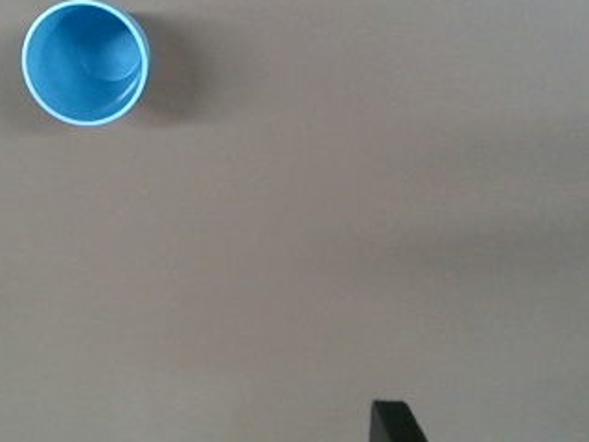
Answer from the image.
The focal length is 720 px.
displacement to the cup @ x=85, y=50, fingertip origin, gripper axes
a) 8 centimeters to the left, 9 centimeters up and 39 centimeters forward
b) 8 centimeters to the right, 9 centimeters up and 39 centimeters forward
c) 8 centimeters to the right, 9 centimeters down and 39 centimeters forward
d) 8 centimeters to the left, 9 centimeters down and 39 centimeters forward
a) 8 centimeters to the left, 9 centimeters up and 39 centimeters forward

